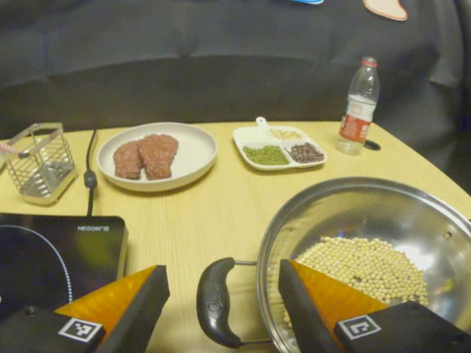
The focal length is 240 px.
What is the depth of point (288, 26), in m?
0.45
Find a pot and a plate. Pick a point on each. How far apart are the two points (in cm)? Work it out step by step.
Pot: at (356, 206), depth: about 24.6 cm
Plate: at (252, 136), depth: about 47.6 cm
Difference across the image: about 15.3 cm
Depth difference = 47.6 - 24.6 = 23.0 cm
Distance = sqrt(difference across the image^2 + depth difference^2) = sqrt(15.3^2 + 23.0^2) = 27.6 cm
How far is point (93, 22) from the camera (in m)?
0.38
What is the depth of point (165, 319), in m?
0.18
